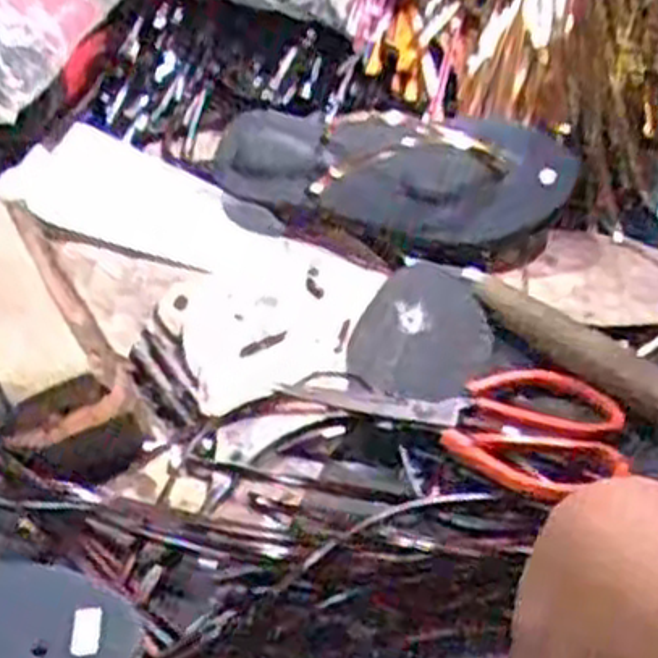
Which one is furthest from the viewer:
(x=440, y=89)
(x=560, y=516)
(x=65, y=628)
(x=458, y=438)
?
(x=440, y=89)

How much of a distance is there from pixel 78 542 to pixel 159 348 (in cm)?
15.5

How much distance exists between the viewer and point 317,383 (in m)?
0.706

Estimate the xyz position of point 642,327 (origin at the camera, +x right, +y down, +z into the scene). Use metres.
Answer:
(0.202, -0.001, 0.739)

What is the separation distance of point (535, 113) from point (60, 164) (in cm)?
35.7

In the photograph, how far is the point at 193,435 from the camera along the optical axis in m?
0.705

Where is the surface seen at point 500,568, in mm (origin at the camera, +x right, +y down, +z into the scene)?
(91, 126, 608)

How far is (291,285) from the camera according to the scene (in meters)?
0.787

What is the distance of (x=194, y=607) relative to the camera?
2.004 ft

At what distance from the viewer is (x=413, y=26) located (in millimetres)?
900

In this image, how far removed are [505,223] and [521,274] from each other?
37mm

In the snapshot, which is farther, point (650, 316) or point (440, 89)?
point (440, 89)

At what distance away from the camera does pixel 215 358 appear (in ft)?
2.461

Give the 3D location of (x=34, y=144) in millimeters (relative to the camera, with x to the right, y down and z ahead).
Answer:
(-219, -137, 866)

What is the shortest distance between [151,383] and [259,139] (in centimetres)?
24.5

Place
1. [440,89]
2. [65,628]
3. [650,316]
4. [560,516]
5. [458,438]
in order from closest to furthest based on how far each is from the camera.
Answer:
[560,516] < [65,628] < [458,438] < [650,316] < [440,89]

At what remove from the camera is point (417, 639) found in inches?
23.78

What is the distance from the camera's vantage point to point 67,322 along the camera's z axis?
0.701 meters

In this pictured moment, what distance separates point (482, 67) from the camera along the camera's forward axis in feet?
2.820

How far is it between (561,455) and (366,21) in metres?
0.396

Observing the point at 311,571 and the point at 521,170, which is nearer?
the point at 311,571

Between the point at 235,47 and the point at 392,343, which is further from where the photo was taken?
the point at 235,47

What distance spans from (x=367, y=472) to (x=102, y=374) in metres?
0.164
